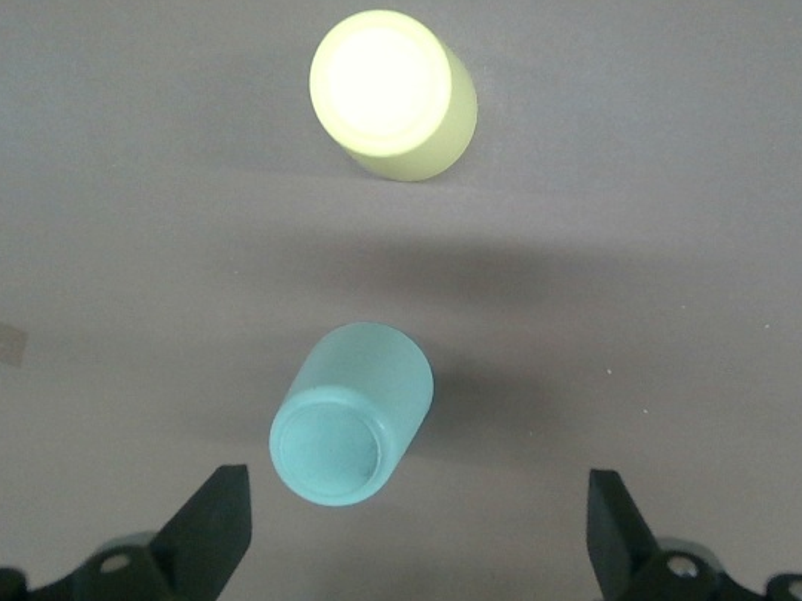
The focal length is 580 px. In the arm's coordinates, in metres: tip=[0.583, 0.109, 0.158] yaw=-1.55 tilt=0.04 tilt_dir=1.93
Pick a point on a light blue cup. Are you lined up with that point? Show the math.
Light blue cup: at (358, 401)
Going straight down, the gripper lands at: (450, 342)
Offset right in the picture ≈ -0.036 m
Offset up in the picture ≈ -0.005 m
Picture right, in the arm's axes = (cos(yaw), sin(yaw)) = (cos(-1.55), sin(-1.55)) = (0.021, -1.000)
Picture up, in the arm's axes = (-sin(yaw), cos(yaw)) = (1.000, 0.021)
Move = offset right × picture right + offset up × picture up = -0.036 × (0.021, -1.000) + (-0.005) × (1.000, 0.021) = (-0.006, 0.036) m
New position = tip + move = (0.583, 0.109) + (-0.006, 0.036) = (0.577, 0.145) m
Distance to move = √((-0.006)² + 0.036²) = 0.036 m
Lined up (within 0.02 m)? 0.036 ≥ 0.02, so no
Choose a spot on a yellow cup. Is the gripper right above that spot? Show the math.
Yellow cup: at (391, 92)
Going straight down, the gripper lands at: (450, 342)
Offset right in the picture ≈ -0.017 m
Offset up in the picture ≈ 0.122 m
Picture right, in the arm's axes = (cos(yaw), sin(yaw)) = (cos(-1.55), sin(-1.55)) = (0.021, -1.000)
Picture up, in the arm's axes = (-sin(yaw), cos(yaw)) = (1.000, 0.021)
Move = offset right × picture right + offset up × picture up = -0.017 × (0.021, -1.000) + 0.122 × (1.000, 0.021) = (0.122, 0.020) m
New position = tip + move = (0.583, 0.109) + (0.122, 0.020) = (0.705, 0.129) m
Distance to move = √(0.122² + 0.020²) = 0.124 m
Lined up (within 0.02 m)? 0.124 ≥ 0.02, so no
